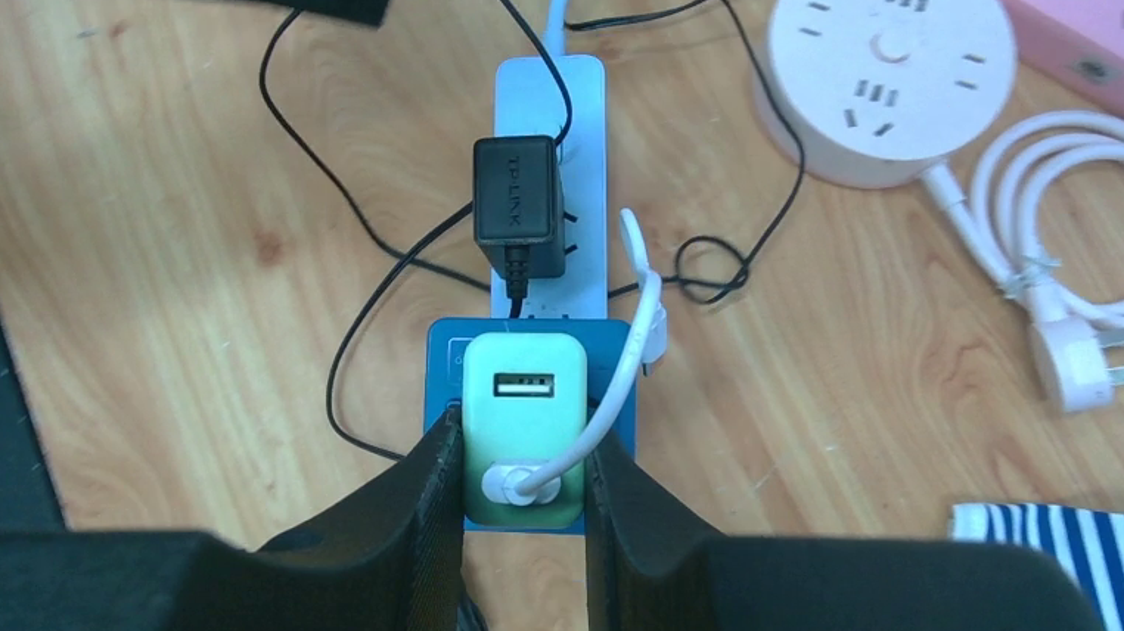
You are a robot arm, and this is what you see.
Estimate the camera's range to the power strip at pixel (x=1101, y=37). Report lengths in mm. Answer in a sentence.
From the viewpoint of this photo, the power strip at pixel (x=1101, y=37) is 256 millimeters away.
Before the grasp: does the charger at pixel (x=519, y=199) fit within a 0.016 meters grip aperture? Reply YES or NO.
NO
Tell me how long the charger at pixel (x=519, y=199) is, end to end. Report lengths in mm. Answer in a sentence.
Judging from the image, the charger at pixel (x=519, y=199) is about 50 millimeters long.
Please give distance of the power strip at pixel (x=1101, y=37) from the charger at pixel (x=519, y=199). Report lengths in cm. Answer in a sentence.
A string stretched from the power strip at pixel (x=1101, y=37) to the charger at pixel (x=519, y=199) would measure 25.4 centimeters.
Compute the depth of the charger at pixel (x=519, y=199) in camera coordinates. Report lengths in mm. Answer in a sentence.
The charger at pixel (x=519, y=199) is at a depth of 191 millimeters.
